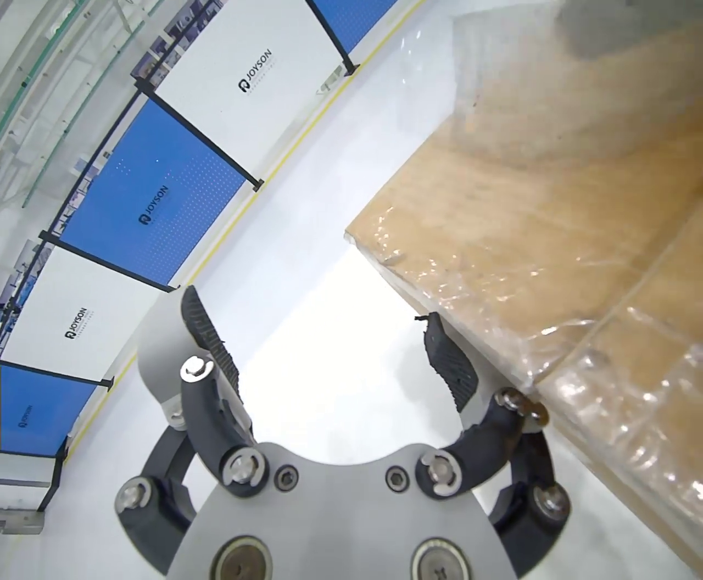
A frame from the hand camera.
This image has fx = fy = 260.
Please tell me the depth of the surface at (129,181) as seen from the camera.
1) 146.6 cm
2) 294.6 cm
3) 417.6 cm
4) 207.8 cm
4) 207.8 cm
Estimate depth: the surface at (335,388).
1) 396.6 cm
2) 209.9 cm
3) 111.1 cm
3) 111.1 cm
i need the depth for the surface at (439,35)
1) 92.2 cm
2) 45.8 cm
3) 185.5 cm
3) 185.5 cm
Tell me how far into the scene the surface at (283,53) sits, measured from the camera.
1) 140.1 cm
2) 91.5 cm
3) 328.9 cm
4) 214.7 cm
4) 214.7 cm
Distance, the surface at (337,446) to the surface at (283,53)?
1) 414.8 cm
2) 293.8 cm
2) 293.8 cm
Would you say the surface at (409,427) sits under 200 cm away from the camera?
1) Yes
2) No
1) Yes
Which is farther from the spot the photo was taken from, the surface at (337,446) or the surface at (586,519)?
1) the surface at (337,446)
2) the surface at (586,519)
1) the surface at (337,446)
